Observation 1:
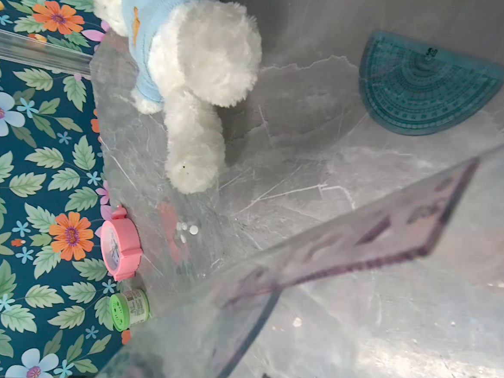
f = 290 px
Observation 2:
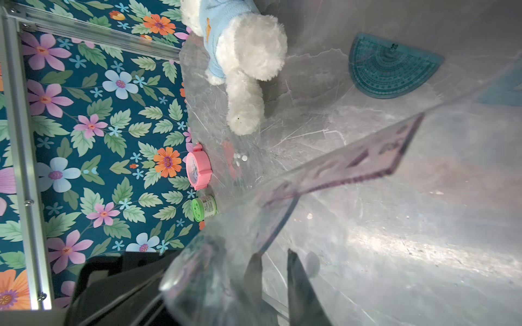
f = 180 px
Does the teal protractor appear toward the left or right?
Right.
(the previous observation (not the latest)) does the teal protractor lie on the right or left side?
Right.
